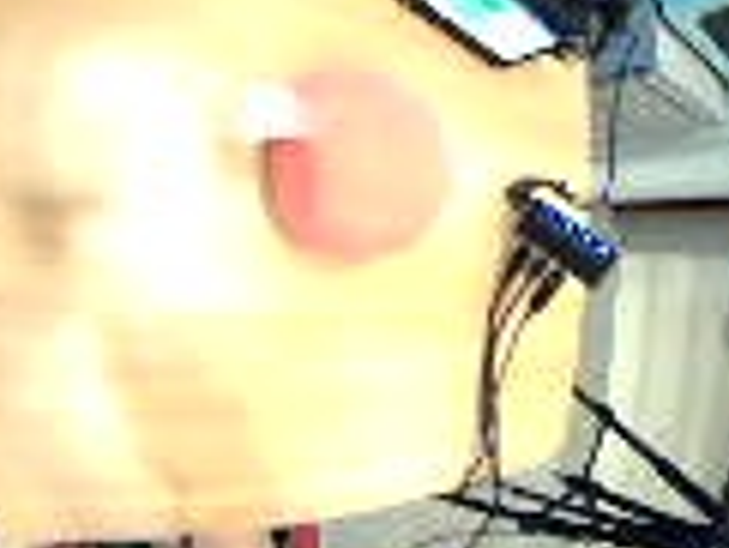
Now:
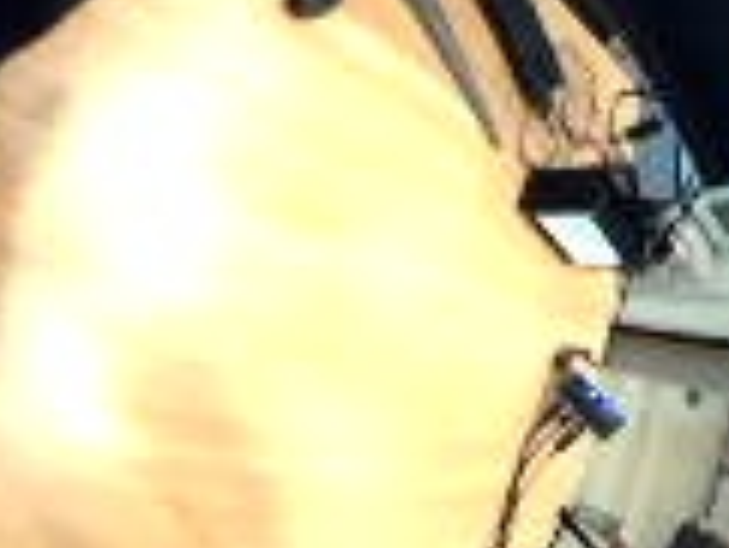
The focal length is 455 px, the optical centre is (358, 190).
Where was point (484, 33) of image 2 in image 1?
out of view
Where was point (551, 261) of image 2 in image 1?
[469, 62]
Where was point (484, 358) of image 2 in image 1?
[384, 190]
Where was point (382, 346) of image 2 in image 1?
[202, 175]
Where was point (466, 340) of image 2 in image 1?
[346, 164]
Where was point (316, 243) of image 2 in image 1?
[82, 52]
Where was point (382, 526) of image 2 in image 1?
[272, 438]
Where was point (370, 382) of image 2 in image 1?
[193, 225]
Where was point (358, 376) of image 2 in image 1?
[172, 218]
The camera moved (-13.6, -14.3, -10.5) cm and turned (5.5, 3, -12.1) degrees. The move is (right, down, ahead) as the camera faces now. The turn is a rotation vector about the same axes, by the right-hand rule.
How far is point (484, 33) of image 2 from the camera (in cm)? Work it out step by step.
In image 1: out of view, so can't triangulate
Estimated depth ≈ 48.2 cm
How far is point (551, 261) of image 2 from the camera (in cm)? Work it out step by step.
In image 1: (469, 62)
Lens distortion: too large to triangulate
Estimated depth ≈ 52.6 cm
